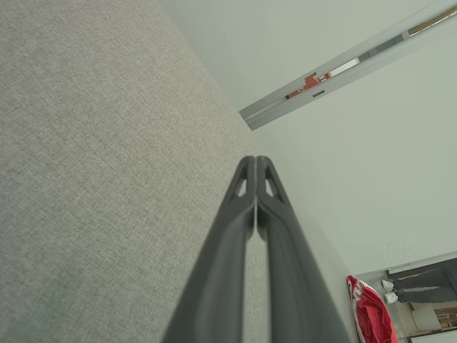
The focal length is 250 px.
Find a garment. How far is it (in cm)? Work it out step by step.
Location: (372, 315)
Endpoints: (354, 315), (386, 307)
Apparent span = sqrt((386 - 354)^2 + (315 - 307)^2) = 33 px
Actual span: about 6.7 cm
Distance = focal length * actual span / apparent span = 250 * 6.7 / 33 = 50.8 cm
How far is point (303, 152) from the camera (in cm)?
86.0
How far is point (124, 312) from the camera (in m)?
0.162
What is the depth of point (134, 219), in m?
0.191
